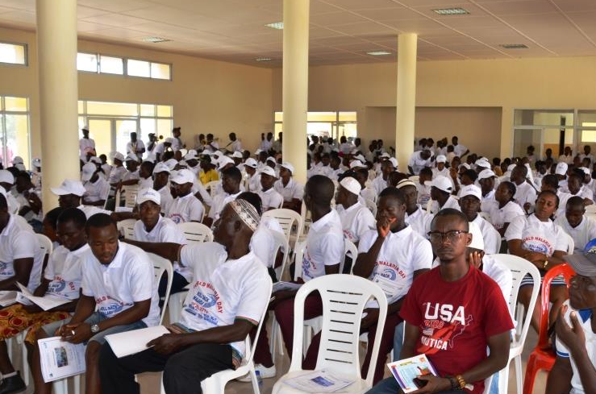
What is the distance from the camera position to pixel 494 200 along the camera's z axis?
7.29 m

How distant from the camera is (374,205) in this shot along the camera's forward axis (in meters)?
7.73

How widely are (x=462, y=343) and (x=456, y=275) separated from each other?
11.8 inches

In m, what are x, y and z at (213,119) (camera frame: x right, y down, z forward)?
(-2.56, -2.34, 19.40)

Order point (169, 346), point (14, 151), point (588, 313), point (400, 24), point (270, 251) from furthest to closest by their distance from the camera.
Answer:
point (14, 151)
point (400, 24)
point (270, 251)
point (169, 346)
point (588, 313)

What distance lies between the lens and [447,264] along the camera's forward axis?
2.79 meters

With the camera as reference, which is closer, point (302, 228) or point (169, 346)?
point (169, 346)

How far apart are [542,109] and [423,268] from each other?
14276 millimetres

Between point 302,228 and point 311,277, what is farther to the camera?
point 302,228

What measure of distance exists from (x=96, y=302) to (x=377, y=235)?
1.73 metres

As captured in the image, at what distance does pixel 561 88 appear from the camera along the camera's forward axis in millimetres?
15970

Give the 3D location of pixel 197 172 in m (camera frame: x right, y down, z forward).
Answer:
(-1.73, -0.42, 10.93)

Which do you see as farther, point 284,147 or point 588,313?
point 284,147

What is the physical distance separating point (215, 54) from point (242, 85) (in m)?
2.86

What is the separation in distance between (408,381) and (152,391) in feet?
6.97

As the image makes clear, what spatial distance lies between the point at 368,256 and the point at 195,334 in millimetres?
1244

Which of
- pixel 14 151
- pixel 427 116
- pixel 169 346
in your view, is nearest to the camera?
pixel 169 346

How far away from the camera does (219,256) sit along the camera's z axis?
3.45 meters

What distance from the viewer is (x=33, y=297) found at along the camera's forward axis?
3760 millimetres

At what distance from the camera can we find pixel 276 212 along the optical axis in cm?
666

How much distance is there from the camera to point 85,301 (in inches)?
145

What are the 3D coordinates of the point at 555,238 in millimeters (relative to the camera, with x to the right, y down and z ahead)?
(2097, 335, 5052)

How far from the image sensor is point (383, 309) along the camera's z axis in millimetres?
3127
